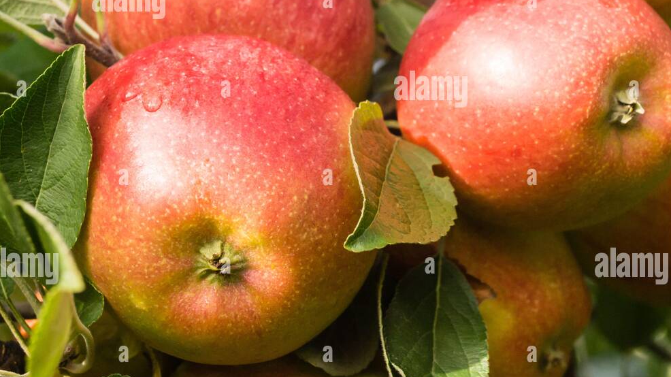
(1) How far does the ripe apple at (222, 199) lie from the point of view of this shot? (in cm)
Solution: roughly 28.8 centimetres
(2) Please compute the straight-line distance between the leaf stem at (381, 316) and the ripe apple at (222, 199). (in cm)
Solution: roughly 5.2 centimetres
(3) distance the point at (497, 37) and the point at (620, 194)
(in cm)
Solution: roughly 4.8 centimetres
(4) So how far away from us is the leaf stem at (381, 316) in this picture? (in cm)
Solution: roughly 31.6 centimetres
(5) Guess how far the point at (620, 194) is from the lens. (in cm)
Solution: roughly 32.3 centimetres
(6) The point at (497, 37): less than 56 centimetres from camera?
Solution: yes
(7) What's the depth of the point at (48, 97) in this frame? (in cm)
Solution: roughly 29.6 centimetres
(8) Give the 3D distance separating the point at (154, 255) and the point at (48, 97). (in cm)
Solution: roughly 4.2 centimetres
